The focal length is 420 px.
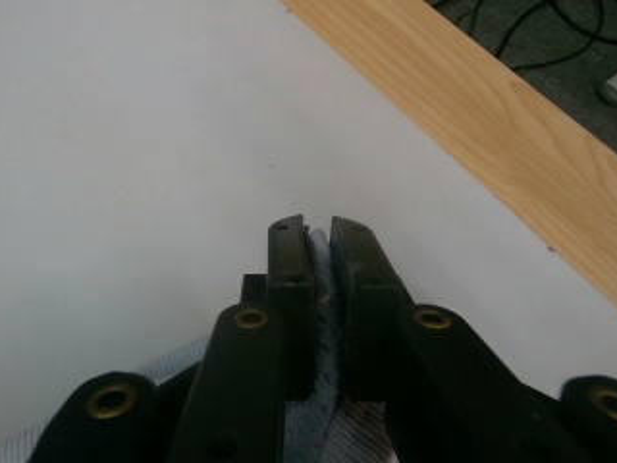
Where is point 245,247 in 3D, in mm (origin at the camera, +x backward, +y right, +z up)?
(-197, -30, -8)

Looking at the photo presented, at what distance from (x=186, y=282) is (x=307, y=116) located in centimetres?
11.1

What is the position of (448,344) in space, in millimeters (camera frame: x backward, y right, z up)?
(-69, 22, -18)

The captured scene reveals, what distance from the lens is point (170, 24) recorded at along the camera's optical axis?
245 millimetres

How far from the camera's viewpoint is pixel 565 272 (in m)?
0.21

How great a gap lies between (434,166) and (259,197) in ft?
0.31

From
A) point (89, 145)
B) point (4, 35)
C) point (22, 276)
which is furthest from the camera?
point (4, 35)

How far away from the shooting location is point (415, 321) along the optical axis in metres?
0.07

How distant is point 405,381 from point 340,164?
0.16m

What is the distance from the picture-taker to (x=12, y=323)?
0.563 feet

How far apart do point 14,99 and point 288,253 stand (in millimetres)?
212

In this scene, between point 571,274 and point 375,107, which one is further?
point 375,107

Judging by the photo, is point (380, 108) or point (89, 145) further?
point (380, 108)

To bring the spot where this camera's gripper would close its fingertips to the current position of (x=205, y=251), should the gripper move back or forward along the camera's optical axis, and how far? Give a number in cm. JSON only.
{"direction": "forward", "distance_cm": 8.1}

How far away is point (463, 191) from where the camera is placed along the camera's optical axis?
22.2 cm

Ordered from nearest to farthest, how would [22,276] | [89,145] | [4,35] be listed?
1. [22,276]
2. [89,145]
3. [4,35]

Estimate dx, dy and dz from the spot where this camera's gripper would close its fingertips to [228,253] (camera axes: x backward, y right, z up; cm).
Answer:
(-8.3, -3.8, -0.4)

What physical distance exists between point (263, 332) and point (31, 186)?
18.4 centimetres

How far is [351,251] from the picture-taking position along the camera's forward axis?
9.3 cm

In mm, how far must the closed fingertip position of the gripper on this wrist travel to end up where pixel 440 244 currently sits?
116

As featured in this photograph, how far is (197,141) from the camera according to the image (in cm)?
21.6

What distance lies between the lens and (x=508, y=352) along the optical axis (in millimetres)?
193

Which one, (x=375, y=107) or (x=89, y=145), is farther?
(x=375, y=107)

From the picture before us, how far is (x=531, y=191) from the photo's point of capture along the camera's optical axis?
9.86 inches

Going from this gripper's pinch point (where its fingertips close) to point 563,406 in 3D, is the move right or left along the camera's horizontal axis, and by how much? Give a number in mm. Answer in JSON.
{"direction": "right", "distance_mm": 36}

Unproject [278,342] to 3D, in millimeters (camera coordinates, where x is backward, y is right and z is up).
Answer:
(-69, -5, -18)

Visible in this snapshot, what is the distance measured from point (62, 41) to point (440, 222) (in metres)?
0.23
